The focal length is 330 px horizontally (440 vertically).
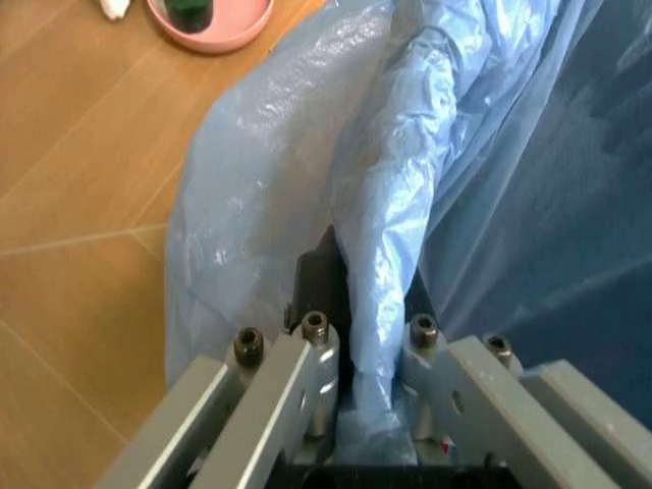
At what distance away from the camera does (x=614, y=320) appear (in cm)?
20.1

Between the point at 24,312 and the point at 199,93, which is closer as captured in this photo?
the point at 24,312

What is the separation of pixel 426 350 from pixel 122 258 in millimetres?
427

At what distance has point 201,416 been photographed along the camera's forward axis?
2.88 inches

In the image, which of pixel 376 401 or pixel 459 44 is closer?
pixel 376 401

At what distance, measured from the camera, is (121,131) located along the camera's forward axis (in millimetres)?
466

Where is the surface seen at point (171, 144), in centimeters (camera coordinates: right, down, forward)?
(-21.7, -10.9, 47.2)

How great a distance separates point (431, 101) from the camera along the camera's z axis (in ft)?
0.375

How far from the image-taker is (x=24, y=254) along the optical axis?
0.399m

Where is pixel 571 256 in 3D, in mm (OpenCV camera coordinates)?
(160, 5, 212)

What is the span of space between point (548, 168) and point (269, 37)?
482 mm

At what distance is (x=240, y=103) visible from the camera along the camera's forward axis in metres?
0.180

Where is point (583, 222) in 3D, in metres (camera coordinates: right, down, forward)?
(0.159, -0.011, 0.202)

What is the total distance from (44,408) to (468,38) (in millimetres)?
464

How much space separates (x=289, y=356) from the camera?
0.274 ft

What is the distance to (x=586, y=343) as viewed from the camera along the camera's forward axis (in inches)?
8.45

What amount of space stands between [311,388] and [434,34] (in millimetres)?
103

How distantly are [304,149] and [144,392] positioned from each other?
322mm

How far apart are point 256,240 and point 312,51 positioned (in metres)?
0.088

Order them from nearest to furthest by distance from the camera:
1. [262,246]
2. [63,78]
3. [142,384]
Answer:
[262,246] < [142,384] < [63,78]

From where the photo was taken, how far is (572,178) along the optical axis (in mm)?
197

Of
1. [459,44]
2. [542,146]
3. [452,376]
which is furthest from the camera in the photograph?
[542,146]

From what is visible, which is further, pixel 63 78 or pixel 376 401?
pixel 63 78
